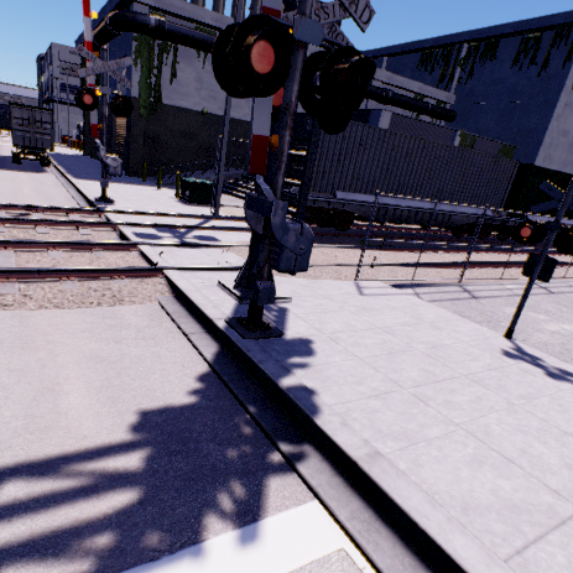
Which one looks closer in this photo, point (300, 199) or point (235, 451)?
point (235, 451)

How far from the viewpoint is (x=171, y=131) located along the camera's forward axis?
28.4 metres

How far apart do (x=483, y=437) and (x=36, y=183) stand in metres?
21.4

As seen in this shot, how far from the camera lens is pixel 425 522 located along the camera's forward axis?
302 cm

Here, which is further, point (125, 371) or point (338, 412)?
point (125, 371)

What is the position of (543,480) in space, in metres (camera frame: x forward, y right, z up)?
(3.87, 2.43, -1.86)

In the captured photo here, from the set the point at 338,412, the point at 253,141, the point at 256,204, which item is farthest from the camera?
the point at 256,204

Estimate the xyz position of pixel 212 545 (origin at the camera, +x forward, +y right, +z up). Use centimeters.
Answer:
(275, -55, -192)

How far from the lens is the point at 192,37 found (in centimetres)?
2583

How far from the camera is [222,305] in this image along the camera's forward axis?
22.3 ft

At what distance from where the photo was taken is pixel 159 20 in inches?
964

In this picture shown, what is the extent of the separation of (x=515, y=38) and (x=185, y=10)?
28.1 m

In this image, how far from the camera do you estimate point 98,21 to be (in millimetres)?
30131

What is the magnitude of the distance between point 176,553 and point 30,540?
3.36 feet

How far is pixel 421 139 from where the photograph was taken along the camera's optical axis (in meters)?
17.0

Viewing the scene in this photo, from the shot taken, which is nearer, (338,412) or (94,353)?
(338,412)

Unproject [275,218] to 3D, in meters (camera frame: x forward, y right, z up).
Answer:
(5.16, -0.17, 0.85)

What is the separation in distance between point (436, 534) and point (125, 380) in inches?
139

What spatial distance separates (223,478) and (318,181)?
12910mm

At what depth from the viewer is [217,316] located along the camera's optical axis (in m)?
6.20

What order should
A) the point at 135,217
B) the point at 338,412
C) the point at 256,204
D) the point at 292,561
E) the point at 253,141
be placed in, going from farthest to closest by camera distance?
the point at 135,217 > the point at 256,204 > the point at 253,141 > the point at 338,412 > the point at 292,561

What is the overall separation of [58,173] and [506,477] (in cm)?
2710

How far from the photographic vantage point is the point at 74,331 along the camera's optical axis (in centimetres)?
546
